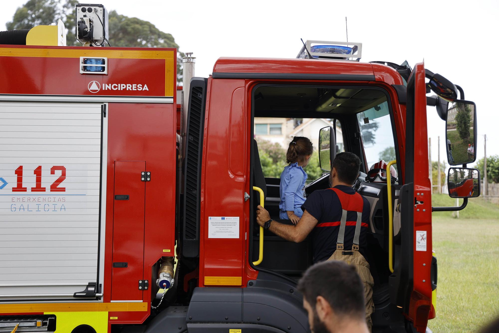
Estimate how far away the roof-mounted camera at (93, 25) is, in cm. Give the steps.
Opposite edges: (92, 4), (92, 44)
Real span ≈ 32.4 cm
Span in pixels = 44 - 4 = 40 px
Focal length ≈ 400 px
Depth = focal length × real span / span in pixels = 400 × 32.4 / 40 = 324.0 cm
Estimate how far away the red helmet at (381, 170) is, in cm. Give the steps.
Opposite edges: (365, 178), (397, 178)
Real span ≈ 29.1 cm
Span in pixels = 397 - 365 = 32 px
Depth = focal length × real span / span in pixels = 400 × 29.1 / 32 = 363.8 cm
